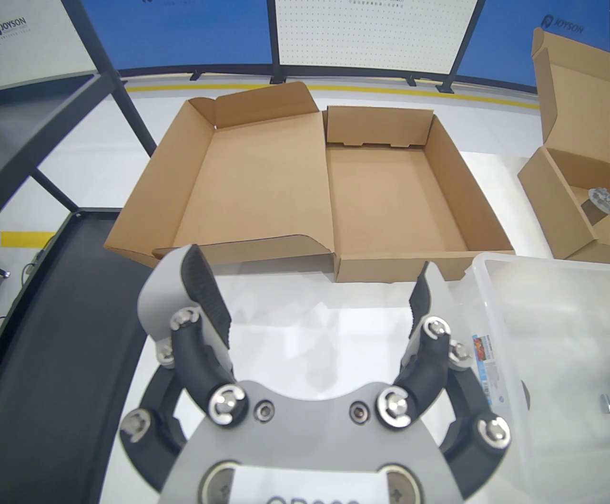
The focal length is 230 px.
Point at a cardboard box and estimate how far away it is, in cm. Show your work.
Position in the image: (238, 179)
Edge pixels: (146, 167), (483, 195)
Span in pixels = sqrt((483 - 146)**2 + (195 - 167)**2) = 338 px
Real span ~ 46.0 cm
Distance = focal length * real span / span in pixels = 230 * 46.0 / 338 = 31.3 cm
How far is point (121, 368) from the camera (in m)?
0.26
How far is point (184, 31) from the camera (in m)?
1.35
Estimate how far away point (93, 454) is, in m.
0.21
